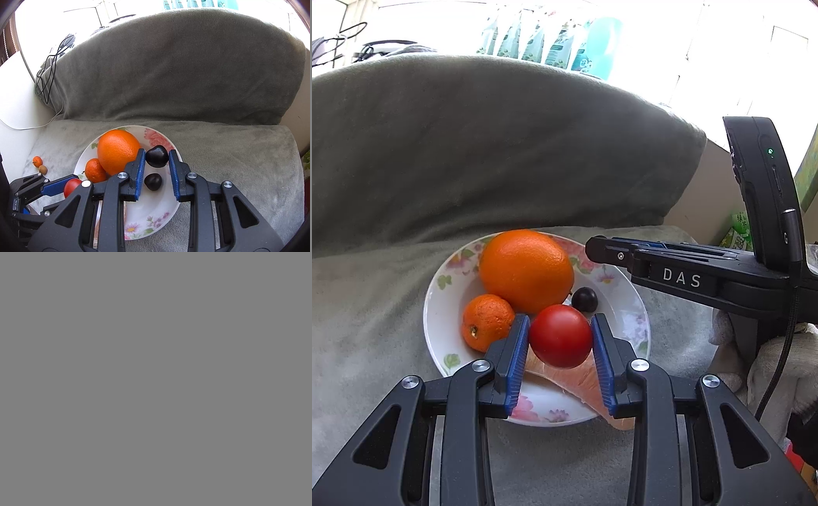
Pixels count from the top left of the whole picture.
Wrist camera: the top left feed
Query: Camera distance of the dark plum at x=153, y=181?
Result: approximately 14.0 cm
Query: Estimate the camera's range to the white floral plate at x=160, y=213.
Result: approximately 10.7 cm
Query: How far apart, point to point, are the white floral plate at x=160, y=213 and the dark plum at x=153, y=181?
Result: approximately 4.4 cm
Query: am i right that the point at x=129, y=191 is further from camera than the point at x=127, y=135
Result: no
